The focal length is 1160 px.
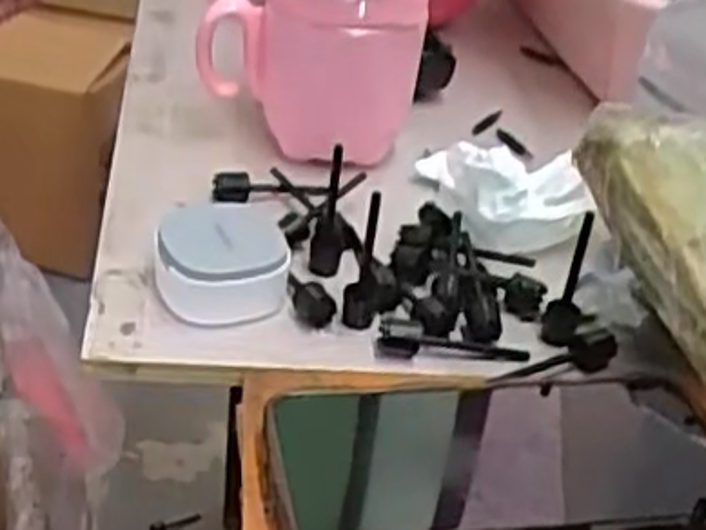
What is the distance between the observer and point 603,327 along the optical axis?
0.504 meters

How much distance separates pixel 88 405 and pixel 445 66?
1.768 feet

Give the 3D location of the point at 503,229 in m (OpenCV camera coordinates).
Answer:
(0.069, -0.016, 0.531)

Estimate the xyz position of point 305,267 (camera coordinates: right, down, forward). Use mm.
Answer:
(-22, 1, 532)

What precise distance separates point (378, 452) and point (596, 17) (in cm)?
29.9

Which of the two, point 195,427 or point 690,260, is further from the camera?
point 195,427

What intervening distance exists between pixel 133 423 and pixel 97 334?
927 mm

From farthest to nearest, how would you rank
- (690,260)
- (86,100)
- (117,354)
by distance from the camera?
1. (86,100)
2. (117,354)
3. (690,260)

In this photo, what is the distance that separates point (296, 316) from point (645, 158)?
186mm

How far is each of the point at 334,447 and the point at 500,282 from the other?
0.258 m

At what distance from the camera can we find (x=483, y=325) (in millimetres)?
486

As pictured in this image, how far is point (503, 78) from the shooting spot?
715 mm

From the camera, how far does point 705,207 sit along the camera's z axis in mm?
319

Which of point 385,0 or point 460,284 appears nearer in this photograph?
point 460,284

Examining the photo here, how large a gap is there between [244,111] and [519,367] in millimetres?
216

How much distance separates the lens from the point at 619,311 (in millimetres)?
497

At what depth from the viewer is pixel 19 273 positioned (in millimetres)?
1082

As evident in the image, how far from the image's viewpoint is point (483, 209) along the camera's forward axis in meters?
0.525

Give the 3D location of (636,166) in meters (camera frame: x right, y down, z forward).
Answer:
(0.084, -0.030, 0.348)

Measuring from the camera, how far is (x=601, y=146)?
0.368 meters

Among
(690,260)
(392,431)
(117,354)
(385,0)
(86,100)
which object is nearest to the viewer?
(690,260)

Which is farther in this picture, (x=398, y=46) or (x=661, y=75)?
(x=398, y=46)

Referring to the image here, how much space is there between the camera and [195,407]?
1365 mm
